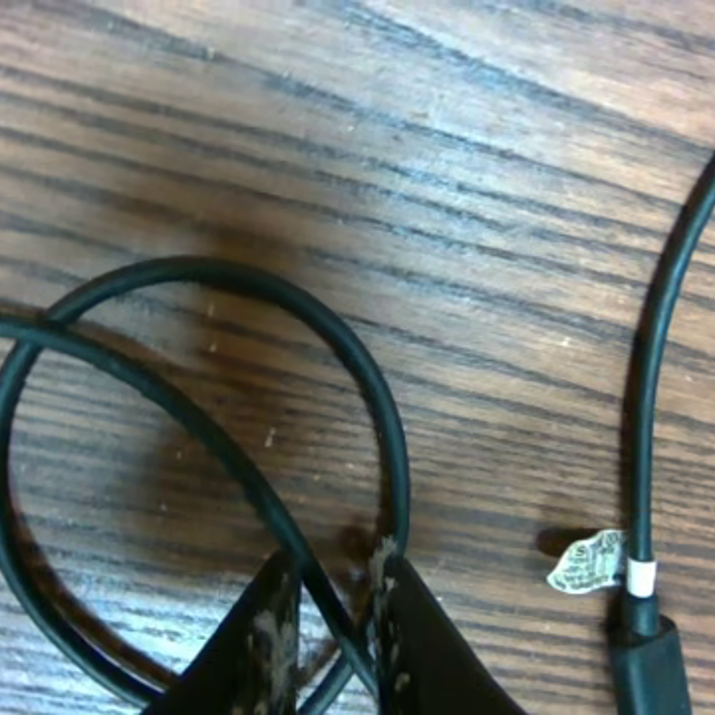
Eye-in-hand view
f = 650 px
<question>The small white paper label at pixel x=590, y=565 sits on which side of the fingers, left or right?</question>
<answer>I'd say right.</answer>
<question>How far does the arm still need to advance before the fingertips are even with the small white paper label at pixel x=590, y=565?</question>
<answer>9 mm from the fingertips.</answer>
